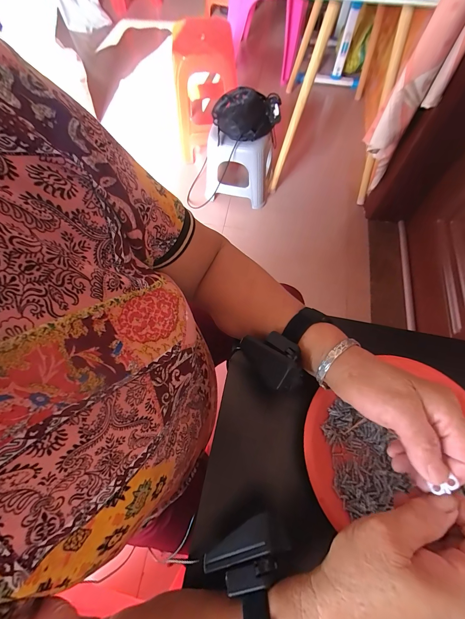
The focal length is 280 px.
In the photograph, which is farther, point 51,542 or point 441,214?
point 441,214

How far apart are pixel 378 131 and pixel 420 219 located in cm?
48.8

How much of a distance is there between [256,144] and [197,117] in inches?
31.25

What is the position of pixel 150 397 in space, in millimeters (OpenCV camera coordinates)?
(-70, 75, 234)

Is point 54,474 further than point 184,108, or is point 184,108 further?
point 184,108

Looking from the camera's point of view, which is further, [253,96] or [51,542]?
[253,96]

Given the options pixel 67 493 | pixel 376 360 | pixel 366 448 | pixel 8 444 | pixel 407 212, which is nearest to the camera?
pixel 8 444

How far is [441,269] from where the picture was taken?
108.5cm

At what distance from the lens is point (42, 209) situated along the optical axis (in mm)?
169

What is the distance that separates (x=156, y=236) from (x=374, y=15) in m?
2.274

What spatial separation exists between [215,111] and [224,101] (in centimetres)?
5.1

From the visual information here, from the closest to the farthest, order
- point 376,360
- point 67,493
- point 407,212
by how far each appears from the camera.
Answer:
point 67,493 < point 376,360 < point 407,212

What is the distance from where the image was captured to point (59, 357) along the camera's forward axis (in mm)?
181

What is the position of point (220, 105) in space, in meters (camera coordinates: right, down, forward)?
(-0.049, -0.808, 1.091)

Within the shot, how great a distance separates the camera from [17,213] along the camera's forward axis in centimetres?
16.1

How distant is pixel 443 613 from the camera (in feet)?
0.511

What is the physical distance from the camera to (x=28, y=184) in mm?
164

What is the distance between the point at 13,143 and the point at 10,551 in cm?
23.3

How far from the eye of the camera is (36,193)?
6.62 inches

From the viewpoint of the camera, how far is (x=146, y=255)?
10.00 inches

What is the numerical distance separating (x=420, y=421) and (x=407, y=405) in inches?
0.55

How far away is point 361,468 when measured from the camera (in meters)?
0.292

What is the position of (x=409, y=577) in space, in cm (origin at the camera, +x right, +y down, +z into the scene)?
(10.6, 16.1, 16.6)
